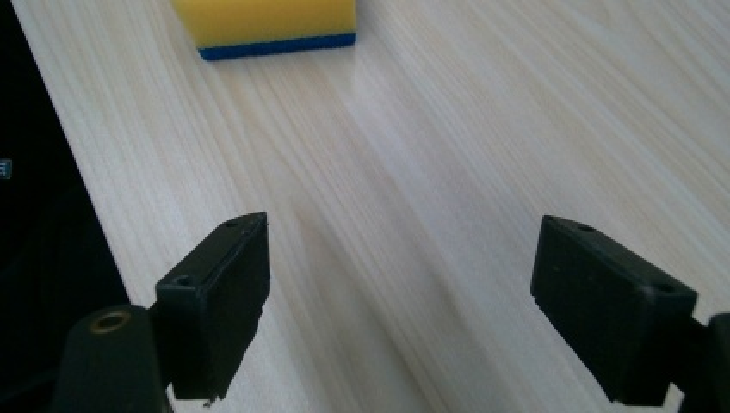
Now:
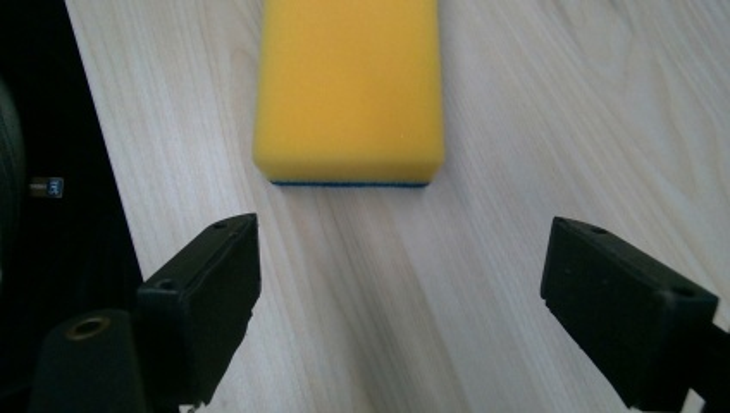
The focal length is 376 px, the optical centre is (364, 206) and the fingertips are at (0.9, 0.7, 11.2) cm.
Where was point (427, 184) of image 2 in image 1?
[355, 40]
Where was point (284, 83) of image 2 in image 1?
out of view
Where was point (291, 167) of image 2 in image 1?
[213, 15]
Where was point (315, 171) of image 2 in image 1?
[238, 19]
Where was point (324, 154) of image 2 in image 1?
out of view
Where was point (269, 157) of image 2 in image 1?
[187, 2]
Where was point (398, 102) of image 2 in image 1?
out of view
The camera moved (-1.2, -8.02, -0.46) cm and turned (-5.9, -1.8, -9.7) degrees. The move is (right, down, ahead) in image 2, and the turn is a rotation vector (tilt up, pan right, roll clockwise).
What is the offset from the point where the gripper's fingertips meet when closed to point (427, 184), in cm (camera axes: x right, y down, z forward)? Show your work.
Same point in image 1: (355, 40)
Lens distortion: small
With the camera's turn undone = (355, 40) rotated by (5.9, 1.8, 9.7) degrees = (400, -7)
Parallax in y = -7 − 184 = -191 px
Pixels from centre = -7 − 206 = -213 px
Depth = (focal length × move down − pixels from centre × move ahead) ÷ parallax = (376 × (-8.02) − (-213) × (-0.46)) ÷ (-191) = (-3015.52 − 97.98) ÷ (-191) = -3113.5 ÷ (-191) = 16.3 cm
Right of the camera = (x − centre x) × depth ÷ focal length = (427 − 364) × 16.3 ÷ 376 = 2.7 cm
Down from the camera = (y − centre y) × depth ÷ focal length = (184 − 206) × 16.3 ÷ 376 = -1.0 cm
Offset = (right, down, depth) − fingertips = (2.7, -1.0, 16.3) − (0.9, 0.7, 11.2) = (1.8, -1.7, 5.1) cm
Between the fingers? no
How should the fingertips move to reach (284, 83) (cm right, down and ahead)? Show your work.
Same point in image 1: out of view, so can't triangulate
Estimated depth ≈ 13.9 cm
Right of the camera = (x − centre x) × depth ÷ focal length = (284 − 364) × 13.9 ÷ 376 = -3.0 cm
Down from the camera = (y − centre y) × depth ÷ focal length = (83 − 206) × 13.9 ÷ 376 = -4.5 cm
Offset = (right, down, depth) − fingertips = (-3.0, -4.5, 13.9) − (0.9, 0.7, 11.2) = (-3.9, -5.2, 2.7) cm
Between the fingers? no
